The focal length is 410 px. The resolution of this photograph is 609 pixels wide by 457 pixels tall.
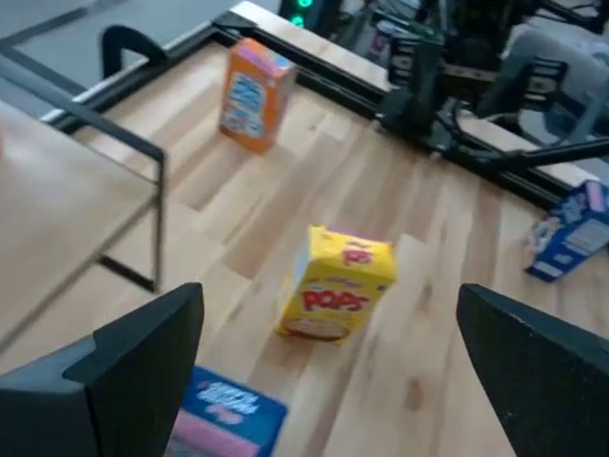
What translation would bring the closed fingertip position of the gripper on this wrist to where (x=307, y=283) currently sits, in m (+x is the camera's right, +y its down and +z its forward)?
(-0.006, 0.025, 0.228)

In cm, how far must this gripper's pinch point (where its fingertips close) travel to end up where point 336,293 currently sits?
24.0

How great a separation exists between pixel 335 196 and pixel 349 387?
251mm

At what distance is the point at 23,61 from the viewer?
184.7cm

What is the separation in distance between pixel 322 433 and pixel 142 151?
0.28m

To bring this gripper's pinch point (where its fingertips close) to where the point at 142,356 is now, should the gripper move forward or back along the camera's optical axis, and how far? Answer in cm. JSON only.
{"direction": "back", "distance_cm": 3.6}

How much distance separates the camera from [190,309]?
95mm

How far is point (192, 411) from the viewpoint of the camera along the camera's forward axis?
0.22 meters

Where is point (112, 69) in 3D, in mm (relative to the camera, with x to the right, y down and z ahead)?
(-287, -238, 607)

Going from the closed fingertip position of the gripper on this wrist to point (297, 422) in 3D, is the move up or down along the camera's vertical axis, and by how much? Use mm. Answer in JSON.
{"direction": "down", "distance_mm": 149}

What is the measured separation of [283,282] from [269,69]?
0.791 feet

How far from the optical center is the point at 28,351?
0.33 metres

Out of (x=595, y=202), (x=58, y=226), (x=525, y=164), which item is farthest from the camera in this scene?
(x=525, y=164)

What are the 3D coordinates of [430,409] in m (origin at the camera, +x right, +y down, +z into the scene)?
(0.124, 0.177, 0.401)

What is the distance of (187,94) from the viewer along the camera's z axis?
59.2 cm

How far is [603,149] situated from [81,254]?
0.66 metres

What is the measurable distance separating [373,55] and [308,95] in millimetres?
1902

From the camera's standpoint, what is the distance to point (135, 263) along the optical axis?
0.41 metres

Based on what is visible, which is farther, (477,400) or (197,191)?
(197,191)

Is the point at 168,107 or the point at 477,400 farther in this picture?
the point at 168,107

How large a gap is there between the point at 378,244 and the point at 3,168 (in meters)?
0.27

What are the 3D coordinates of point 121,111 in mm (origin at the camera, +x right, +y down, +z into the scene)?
(-240, -153, 532)

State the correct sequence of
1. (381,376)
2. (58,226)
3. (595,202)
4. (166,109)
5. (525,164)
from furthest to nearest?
(525,164) → (166,109) → (595,202) → (381,376) → (58,226)

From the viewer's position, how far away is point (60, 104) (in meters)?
0.26

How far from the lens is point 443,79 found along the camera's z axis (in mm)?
461

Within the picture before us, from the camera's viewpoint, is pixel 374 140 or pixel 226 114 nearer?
pixel 226 114

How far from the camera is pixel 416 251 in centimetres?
52.8
